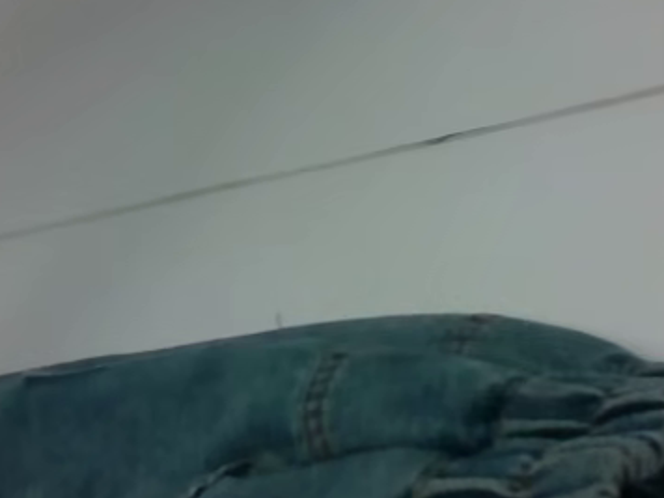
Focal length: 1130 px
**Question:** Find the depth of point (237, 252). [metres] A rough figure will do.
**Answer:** It's 0.46 m away.

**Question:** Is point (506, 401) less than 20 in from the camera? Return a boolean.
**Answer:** true

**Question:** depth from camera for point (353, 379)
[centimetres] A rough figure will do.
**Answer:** Depth: 28 cm.

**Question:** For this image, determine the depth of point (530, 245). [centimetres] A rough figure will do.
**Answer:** I'd estimate 37 cm.

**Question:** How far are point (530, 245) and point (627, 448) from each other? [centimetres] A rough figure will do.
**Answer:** The distance is about 16 cm.

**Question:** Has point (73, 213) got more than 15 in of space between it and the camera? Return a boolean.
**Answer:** true

